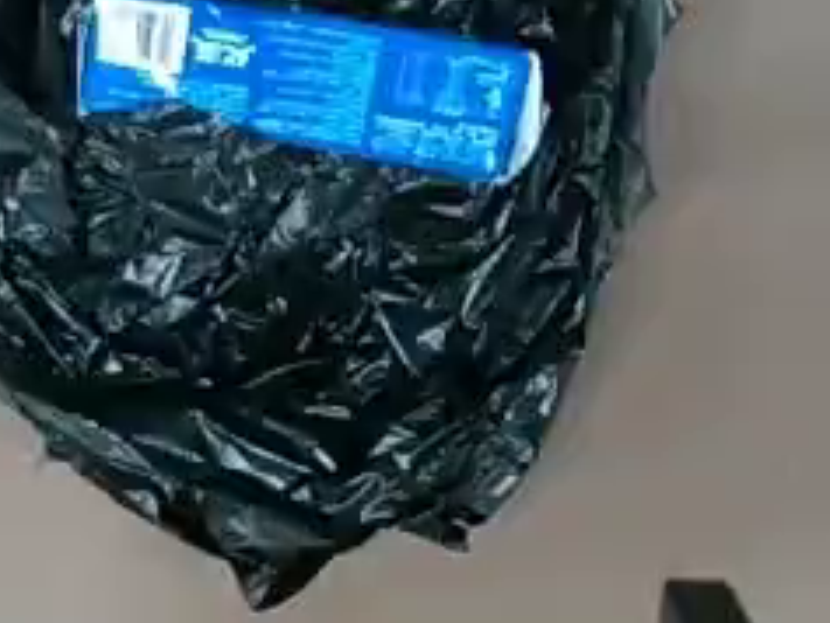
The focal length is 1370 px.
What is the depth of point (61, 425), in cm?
59.1
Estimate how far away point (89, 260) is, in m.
0.619
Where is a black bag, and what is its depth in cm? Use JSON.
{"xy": [288, 348], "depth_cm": 62.8}
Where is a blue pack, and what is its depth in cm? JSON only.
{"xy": [306, 78], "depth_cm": 53.3}
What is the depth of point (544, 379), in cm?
58.3
